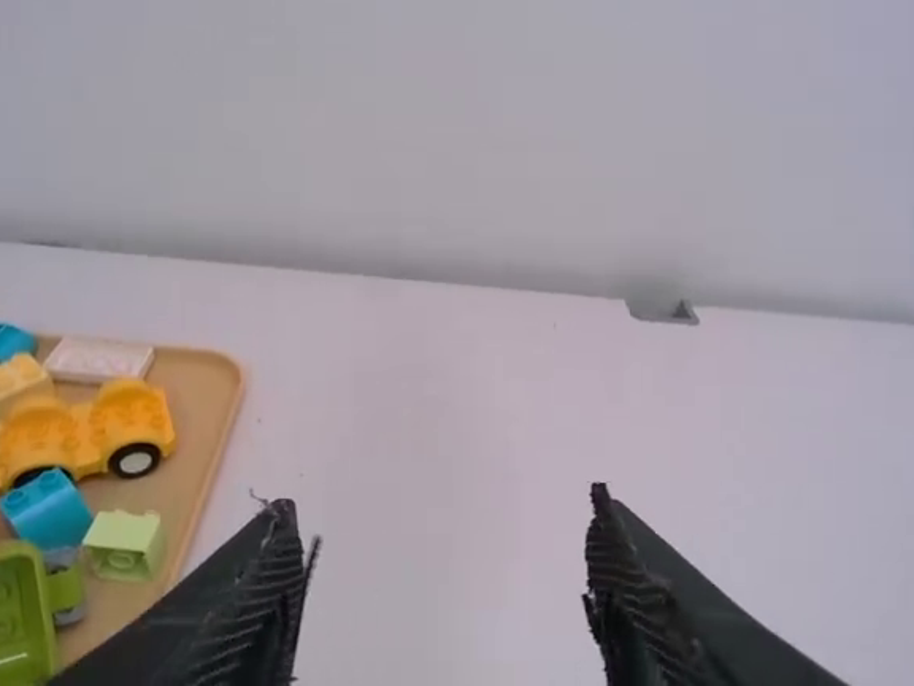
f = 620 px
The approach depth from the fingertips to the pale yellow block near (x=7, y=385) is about 26 cm.
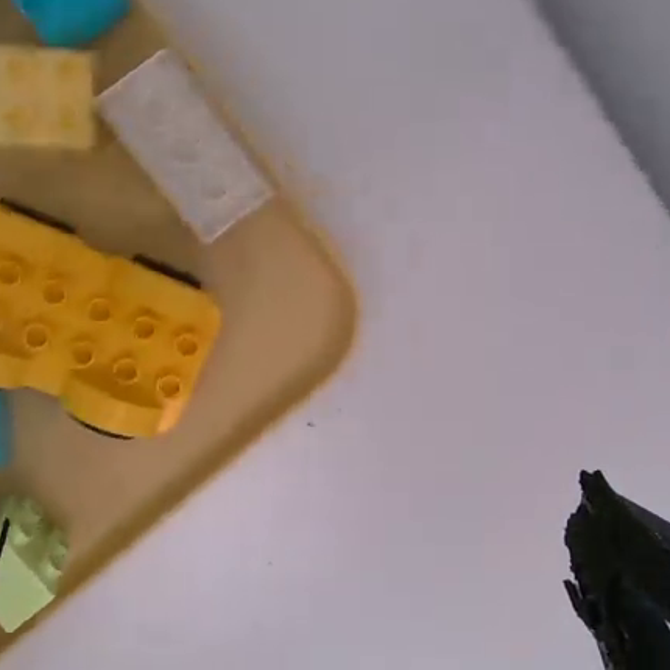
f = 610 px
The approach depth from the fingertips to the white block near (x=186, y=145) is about 15 cm.
